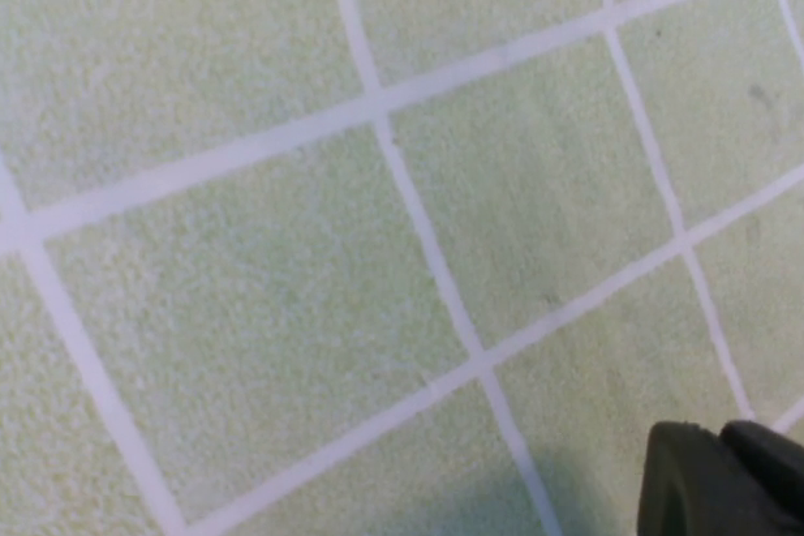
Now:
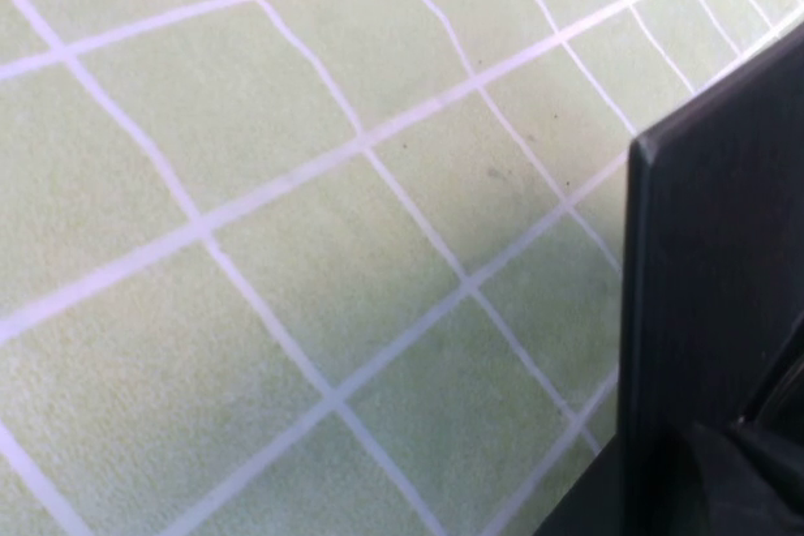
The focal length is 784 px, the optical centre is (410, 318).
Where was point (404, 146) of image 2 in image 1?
[658, 33]
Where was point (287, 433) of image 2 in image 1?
[416, 397]
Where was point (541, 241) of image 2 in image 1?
[788, 199]
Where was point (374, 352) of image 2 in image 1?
[544, 312]
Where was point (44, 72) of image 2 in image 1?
out of view
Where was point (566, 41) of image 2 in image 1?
out of view
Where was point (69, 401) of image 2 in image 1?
[170, 310]
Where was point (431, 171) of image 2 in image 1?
[682, 75]
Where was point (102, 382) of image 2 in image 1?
[214, 293]
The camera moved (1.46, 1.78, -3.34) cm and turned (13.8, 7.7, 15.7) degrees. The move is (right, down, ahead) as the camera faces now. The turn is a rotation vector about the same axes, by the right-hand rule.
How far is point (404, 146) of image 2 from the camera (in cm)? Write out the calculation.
Same point in image 1: (658, 33)
Lens distortion: small
Without the rotation = (658, 33) rotated by (-13.8, -7.7, -15.7) degrees = (482, 199)
Shift in x = 482 - 404 = 78 px
Pixels from centre = 482 - 410 = 72 px
Depth = (focal length * move right - pixels from centre * move ahead) / shift = (784 * 1.46 - 72 * (-3.34)) / 78 = (1144.64 - (-240.48)) / 78 = 1385.12 / 78 = 17.8 cm
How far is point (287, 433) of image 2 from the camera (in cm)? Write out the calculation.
Same point in image 1: (416, 397)
Lens distortion: small
Without the rotation = (416, 397) rotated by (-13.8, -7.7, -15.7) degrees = (358, 605)
Shift in y = 605 - 433 = 172 px
Pixels from centre = 605 - 318 = 287 px
Depth = (focal length * move down - pixels from centre * move ahead) / shift = (784 * 1.78 - 287 * (-3.34)) / 172 = (1395.52 - (-958.58)) / 172 = 2354.1 / 172 = 13.7 cm
